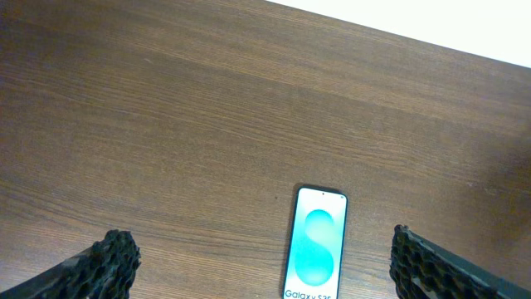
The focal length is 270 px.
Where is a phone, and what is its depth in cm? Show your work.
Pixel: (319, 217)
Edges: (291, 241), (342, 247)
Apparent size = sqrt((342 - 291)^2 + (247 - 241)^2) = 51 px
True size ≈ 7.4 cm
Distance = focal length * true size / apparent size = 270 * 7.4 / 51 = 39.2 cm
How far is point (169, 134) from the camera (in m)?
0.396
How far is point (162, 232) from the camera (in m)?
0.364
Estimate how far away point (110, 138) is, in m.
0.385
